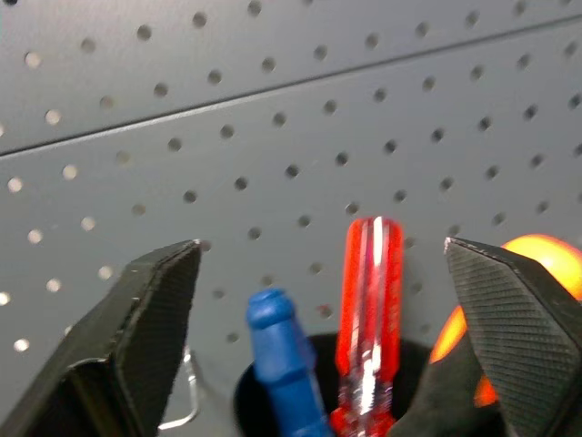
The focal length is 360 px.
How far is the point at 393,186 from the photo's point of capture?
0.207 metres

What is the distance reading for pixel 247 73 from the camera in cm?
19.2

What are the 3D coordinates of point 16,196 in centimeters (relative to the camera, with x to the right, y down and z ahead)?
(-14.7, -1.4, 19.2)

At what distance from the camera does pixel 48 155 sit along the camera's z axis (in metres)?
0.190

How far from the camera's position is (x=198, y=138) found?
0.196 m

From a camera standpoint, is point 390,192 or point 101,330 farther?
point 390,192

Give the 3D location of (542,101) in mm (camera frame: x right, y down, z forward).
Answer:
(151, -71, 209)

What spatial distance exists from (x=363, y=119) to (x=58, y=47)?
16.5 centimetres

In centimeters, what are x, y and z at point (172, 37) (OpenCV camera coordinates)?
(-6.1, -9.7, 18.7)

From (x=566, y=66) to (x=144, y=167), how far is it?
250mm

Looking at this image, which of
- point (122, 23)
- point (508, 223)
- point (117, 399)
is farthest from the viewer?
point (508, 223)

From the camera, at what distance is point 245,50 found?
0.625ft

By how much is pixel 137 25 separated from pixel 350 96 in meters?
0.118

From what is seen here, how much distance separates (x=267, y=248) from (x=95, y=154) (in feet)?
0.350

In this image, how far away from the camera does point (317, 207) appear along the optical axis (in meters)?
0.205

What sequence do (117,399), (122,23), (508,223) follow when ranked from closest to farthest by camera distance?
(117,399)
(122,23)
(508,223)

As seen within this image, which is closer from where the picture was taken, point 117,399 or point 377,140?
point 117,399

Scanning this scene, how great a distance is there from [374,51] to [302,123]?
0.056 metres

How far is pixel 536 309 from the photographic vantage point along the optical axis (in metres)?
0.068

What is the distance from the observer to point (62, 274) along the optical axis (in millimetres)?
200

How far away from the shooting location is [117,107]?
190 mm
